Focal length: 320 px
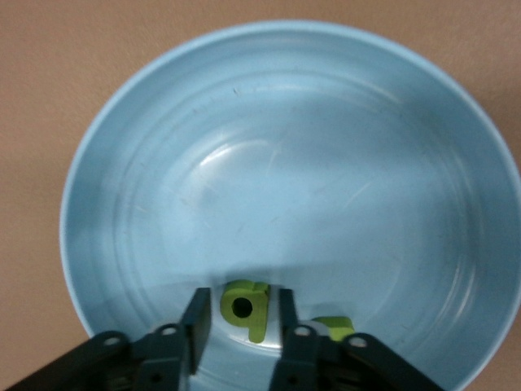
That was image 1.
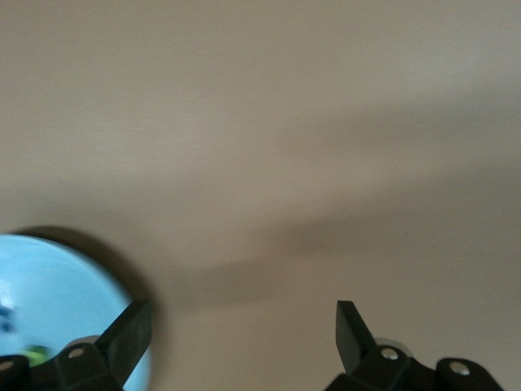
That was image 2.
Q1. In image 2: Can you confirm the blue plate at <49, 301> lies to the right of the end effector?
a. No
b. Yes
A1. a

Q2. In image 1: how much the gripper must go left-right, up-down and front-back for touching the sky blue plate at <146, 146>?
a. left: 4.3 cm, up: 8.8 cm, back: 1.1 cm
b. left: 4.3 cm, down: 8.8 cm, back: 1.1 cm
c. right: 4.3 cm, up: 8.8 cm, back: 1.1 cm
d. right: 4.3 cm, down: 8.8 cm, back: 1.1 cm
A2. a

